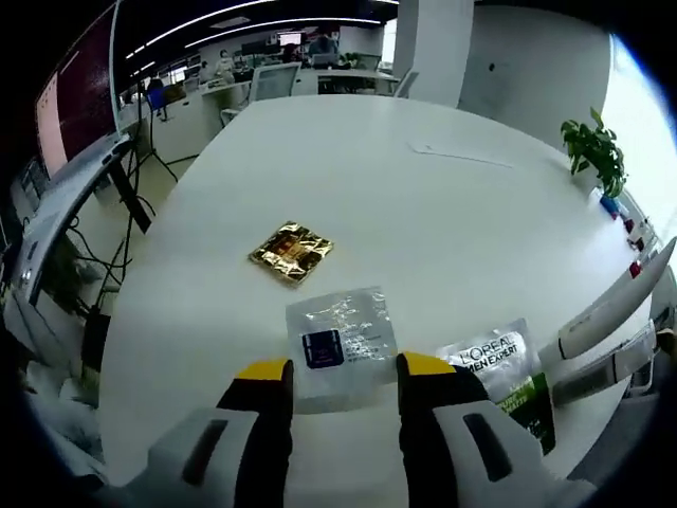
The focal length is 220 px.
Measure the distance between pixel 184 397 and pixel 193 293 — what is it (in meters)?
0.101

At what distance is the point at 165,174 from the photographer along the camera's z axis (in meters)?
1.833

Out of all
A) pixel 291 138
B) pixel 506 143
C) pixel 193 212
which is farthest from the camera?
pixel 506 143

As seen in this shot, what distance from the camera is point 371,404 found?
0.131 meters

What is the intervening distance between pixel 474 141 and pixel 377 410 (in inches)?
25.64

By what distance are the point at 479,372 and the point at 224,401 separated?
177 millimetres

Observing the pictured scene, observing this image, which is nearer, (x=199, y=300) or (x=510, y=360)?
(x=510, y=360)

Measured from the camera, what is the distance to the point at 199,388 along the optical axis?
0.413 ft

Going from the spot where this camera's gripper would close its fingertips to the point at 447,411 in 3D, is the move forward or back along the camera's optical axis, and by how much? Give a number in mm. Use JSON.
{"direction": "back", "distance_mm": 72}

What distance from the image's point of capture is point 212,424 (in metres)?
0.046

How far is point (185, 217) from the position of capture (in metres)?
0.252

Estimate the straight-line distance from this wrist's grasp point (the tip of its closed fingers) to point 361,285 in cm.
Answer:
7.7

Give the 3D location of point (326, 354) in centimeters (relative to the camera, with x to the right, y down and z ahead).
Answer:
(-0.9, 5.6, 11.7)

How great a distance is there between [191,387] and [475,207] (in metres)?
0.390

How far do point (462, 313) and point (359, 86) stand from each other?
3.146 metres

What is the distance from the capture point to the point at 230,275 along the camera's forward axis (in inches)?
7.75

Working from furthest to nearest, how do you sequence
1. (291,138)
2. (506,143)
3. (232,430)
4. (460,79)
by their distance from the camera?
(460,79) > (506,143) > (291,138) > (232,430)

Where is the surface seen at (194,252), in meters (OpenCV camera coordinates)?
(-0.168, -0.001, 0.213)

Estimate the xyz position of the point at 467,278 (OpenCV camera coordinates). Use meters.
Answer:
(0.126, 0.026, 0.201)

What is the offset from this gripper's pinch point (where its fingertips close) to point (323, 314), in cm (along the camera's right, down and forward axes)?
(-0.9, -1.4, 0.6)

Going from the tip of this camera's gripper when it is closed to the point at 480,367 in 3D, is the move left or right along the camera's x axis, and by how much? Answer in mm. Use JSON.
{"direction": "right", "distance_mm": 115}

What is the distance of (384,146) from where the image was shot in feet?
1.275

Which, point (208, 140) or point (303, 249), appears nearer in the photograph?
point (303, 249)

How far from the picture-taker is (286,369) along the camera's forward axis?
0.089 m

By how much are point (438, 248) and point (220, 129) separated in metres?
2.658

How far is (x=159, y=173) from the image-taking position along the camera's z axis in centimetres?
187.2

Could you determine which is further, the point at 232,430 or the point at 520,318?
the point at 520,318
